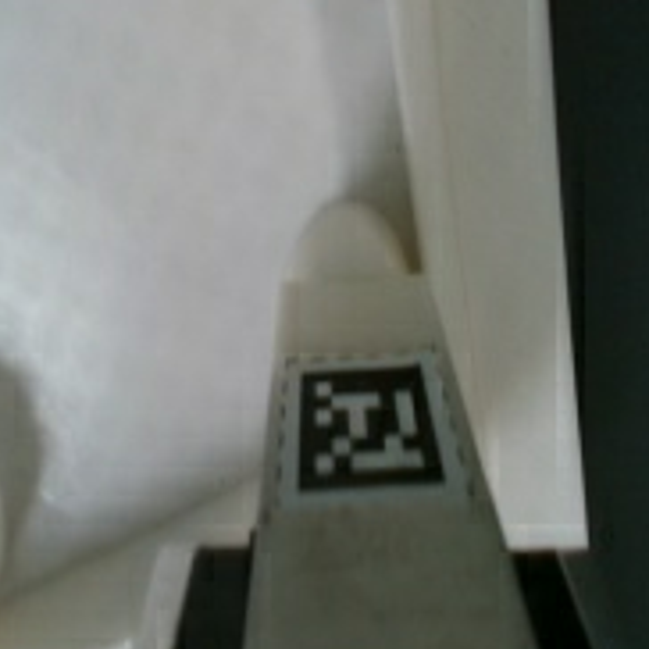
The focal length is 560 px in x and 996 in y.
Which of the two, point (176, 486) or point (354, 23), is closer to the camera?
point (354, 23)

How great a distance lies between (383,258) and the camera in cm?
12.9

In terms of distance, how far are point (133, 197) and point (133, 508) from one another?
1.90 inches

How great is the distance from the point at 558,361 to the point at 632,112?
4.5cm

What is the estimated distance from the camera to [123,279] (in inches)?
5.53

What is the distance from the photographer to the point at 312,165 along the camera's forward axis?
5.31 inches

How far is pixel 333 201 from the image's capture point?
5.38 inches

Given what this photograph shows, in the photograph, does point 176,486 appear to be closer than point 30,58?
No

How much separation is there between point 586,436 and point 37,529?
0.149m

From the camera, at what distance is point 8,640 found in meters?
0.147

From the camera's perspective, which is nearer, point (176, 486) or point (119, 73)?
point (119, 73)

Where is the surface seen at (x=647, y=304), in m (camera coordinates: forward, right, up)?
(0.146, 0.084, 0.003)

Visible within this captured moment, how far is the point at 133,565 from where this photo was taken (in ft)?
0.484

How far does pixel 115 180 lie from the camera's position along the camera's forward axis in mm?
135

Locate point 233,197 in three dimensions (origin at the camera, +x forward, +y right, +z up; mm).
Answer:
(137, -22, 17)

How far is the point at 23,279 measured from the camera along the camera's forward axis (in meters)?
0.140

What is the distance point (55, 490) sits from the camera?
5.98 inches

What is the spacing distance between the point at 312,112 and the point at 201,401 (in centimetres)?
5.1

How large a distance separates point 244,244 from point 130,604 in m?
0.056

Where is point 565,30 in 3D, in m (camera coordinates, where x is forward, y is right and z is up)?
(0.131, 0.057, 0.039)

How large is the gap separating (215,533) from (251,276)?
0.038 metres
